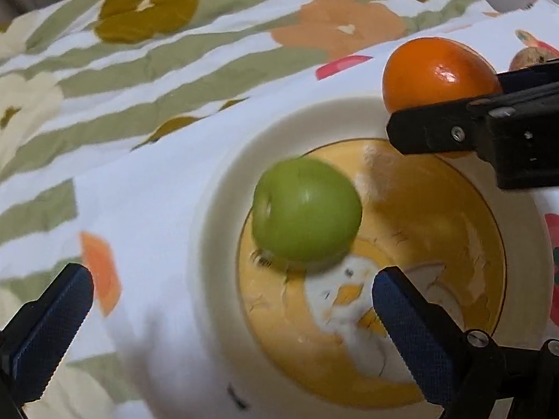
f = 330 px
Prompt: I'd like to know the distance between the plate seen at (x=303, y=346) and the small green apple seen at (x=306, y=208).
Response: The distance is about 2.7 inches.

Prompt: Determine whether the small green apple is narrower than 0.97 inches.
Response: Nope.

